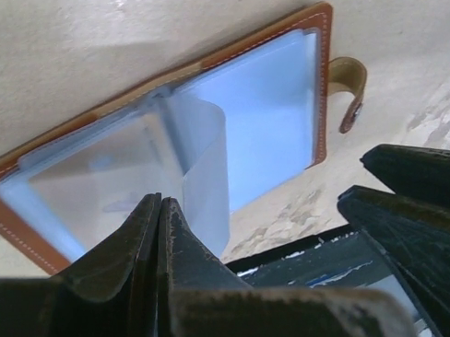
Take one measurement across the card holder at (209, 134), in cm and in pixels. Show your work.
Real span ≈ 18.4 cm
Opposite edges: (22, 250), (365, 74)
Apparent span = √((365 - 22)² + (250 - 74)²) = 386 px
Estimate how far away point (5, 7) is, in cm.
11.4
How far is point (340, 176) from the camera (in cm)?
27.2
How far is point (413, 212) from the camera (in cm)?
12.5
